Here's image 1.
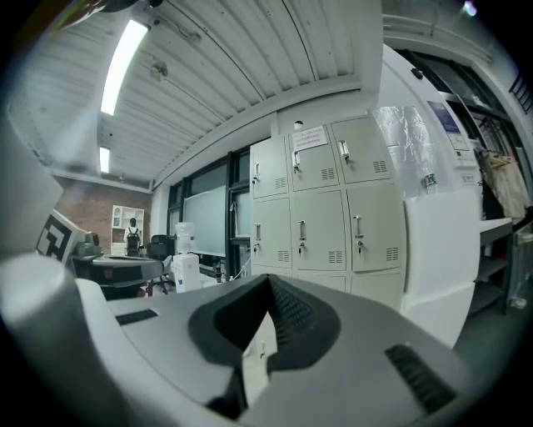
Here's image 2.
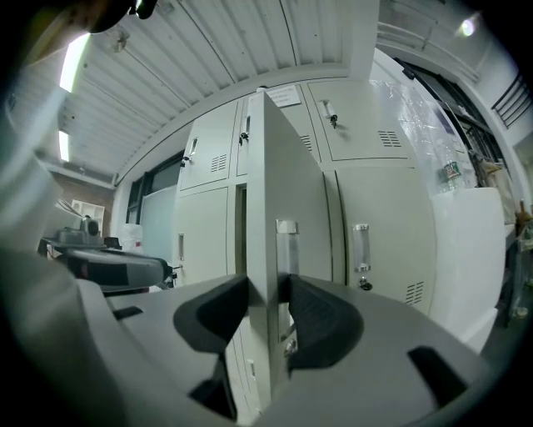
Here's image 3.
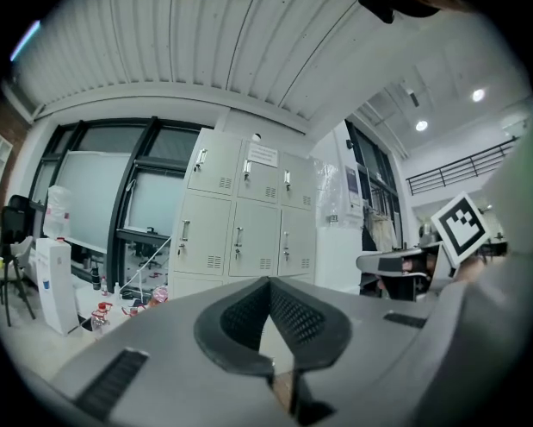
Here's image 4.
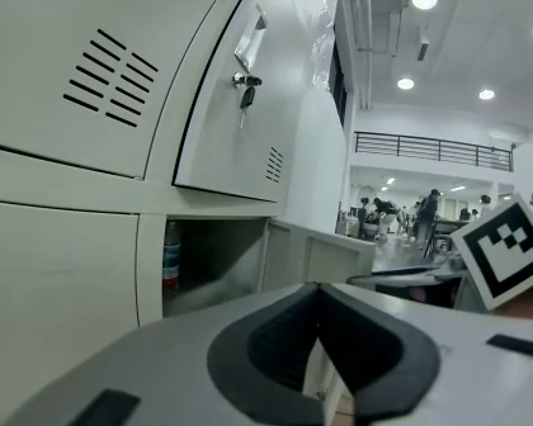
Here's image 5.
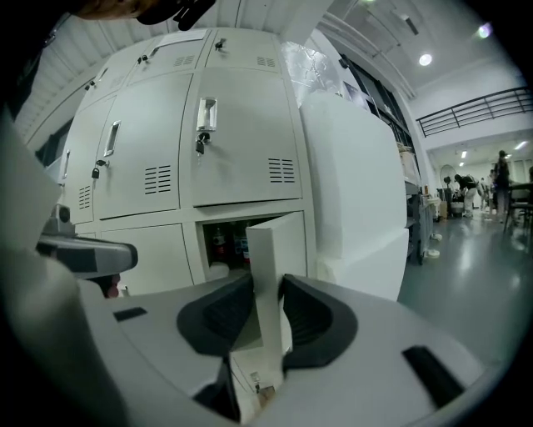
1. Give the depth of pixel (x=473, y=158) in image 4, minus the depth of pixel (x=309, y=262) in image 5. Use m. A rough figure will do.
3.26 metres
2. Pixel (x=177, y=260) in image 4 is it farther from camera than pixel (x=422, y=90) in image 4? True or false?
false
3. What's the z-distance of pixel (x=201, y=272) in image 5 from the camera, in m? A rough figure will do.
0.25 metres
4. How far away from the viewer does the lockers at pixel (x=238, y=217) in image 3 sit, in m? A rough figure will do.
0.74 metres
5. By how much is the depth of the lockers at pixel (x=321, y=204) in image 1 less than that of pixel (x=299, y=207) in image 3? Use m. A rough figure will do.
0.25 metres
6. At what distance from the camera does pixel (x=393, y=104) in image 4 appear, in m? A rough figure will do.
4.76 metres
